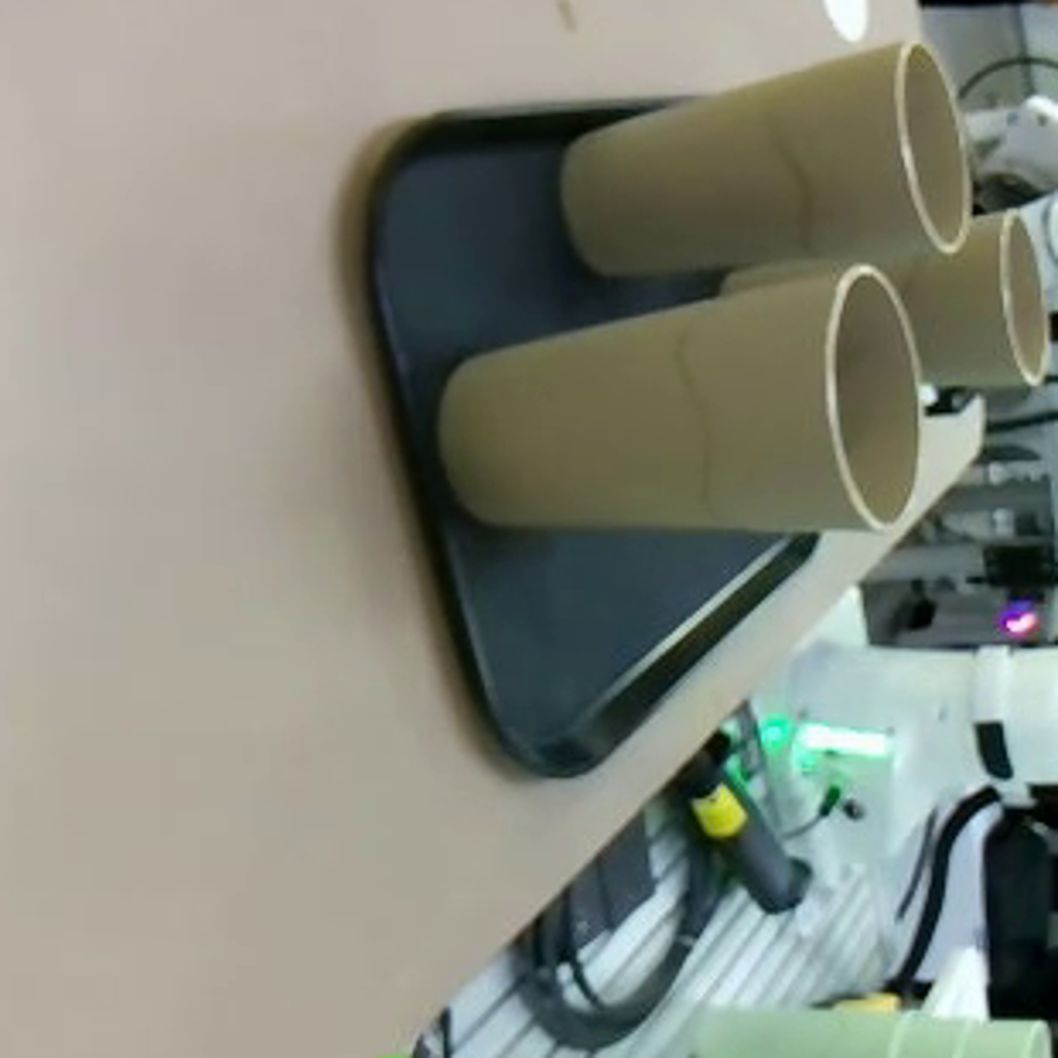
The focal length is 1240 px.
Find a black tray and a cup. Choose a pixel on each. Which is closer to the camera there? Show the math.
Black tray: pixel (578, 622), depth: about 51.6 cm
Cup: pixel (831, 162), depth: about 44.4 cm
Depths: 44.4 < 51.6
Answer: cup
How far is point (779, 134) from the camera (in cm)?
45.0
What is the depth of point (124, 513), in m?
0.32
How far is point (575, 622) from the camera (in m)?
0.51
